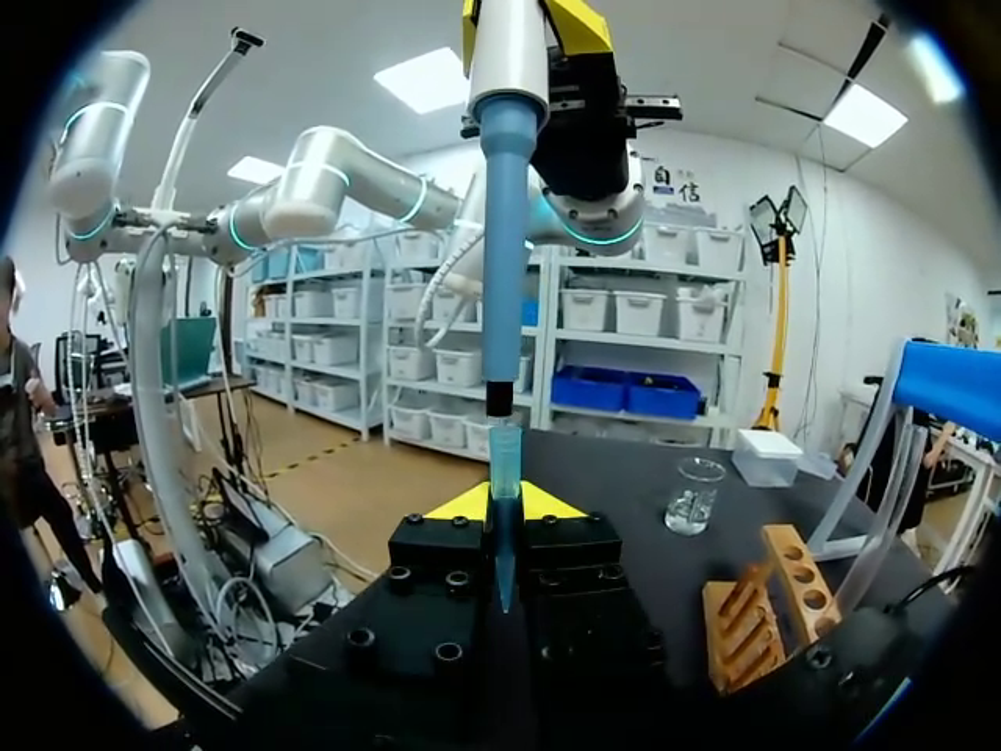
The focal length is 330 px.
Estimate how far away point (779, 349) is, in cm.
134.4
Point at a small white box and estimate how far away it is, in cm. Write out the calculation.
Pixel: (585, 305)
Endpoints: (563, 310), (606, 310)
Apparent size = 606 - 563 = 43 px
Actual size: about 24.5 cm
Depth = focal length * actual size / apparent size = 330 * 24.5 / 43 = 188.0 cm
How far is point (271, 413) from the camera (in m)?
2.72
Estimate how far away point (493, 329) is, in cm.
9.0
